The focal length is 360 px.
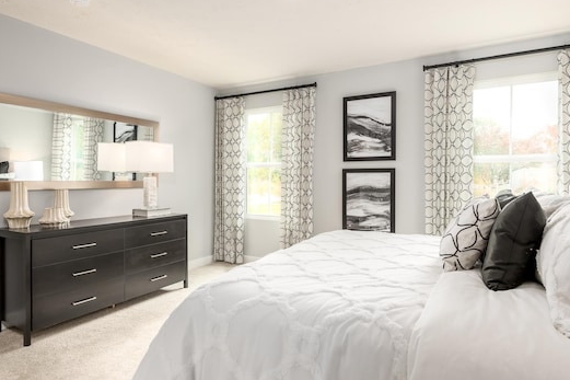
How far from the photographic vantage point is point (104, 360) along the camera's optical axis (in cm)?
234

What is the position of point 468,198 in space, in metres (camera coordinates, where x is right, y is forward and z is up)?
(1.88, 3.65, -0.09)

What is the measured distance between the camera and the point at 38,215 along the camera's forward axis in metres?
3.15

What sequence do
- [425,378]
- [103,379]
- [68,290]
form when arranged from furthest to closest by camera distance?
[68,290] > [103,379] > [425,378]

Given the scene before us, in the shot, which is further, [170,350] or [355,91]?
[355,91]

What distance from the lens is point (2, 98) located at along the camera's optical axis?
2.83 m

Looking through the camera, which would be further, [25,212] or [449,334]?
[25,212]

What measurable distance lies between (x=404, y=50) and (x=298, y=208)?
219cm

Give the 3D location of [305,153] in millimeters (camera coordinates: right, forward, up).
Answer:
(265, 4535, 464)

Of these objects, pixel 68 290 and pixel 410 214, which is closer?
pixel 68 290

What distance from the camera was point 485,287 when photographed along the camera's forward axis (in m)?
1.44

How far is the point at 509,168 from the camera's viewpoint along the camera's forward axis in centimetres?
362

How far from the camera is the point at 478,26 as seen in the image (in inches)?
124

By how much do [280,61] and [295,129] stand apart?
2.90 feet

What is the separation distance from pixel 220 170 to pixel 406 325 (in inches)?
168

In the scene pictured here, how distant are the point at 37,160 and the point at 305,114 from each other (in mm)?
2913

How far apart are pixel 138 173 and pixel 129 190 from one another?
0.21m

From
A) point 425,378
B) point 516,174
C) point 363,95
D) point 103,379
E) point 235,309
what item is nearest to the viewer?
point 425,378

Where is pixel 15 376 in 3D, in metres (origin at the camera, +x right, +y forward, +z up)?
(-1.63, 2.14, -1.12)

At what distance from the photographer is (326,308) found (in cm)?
135

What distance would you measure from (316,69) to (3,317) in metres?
3.94

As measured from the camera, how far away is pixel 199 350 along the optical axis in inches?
58.2

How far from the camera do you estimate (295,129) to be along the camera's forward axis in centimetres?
458
